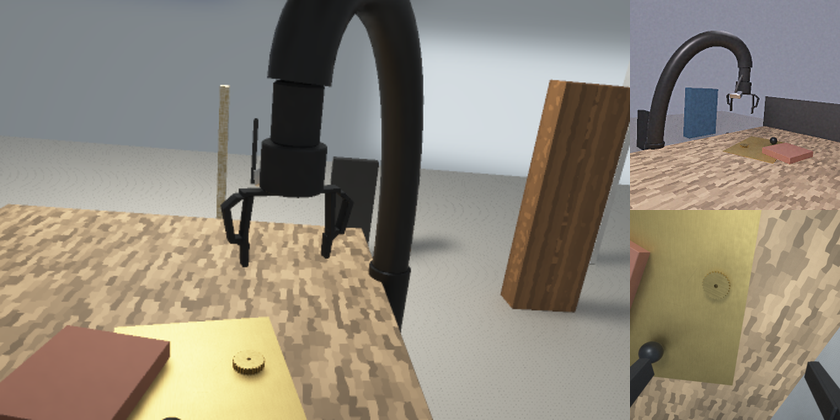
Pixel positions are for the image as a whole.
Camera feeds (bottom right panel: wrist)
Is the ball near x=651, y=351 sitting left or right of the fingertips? left
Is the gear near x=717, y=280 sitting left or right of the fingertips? left
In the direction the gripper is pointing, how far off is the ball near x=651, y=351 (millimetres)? about 138 mm
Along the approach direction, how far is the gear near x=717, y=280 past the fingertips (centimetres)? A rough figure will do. about 16 cm
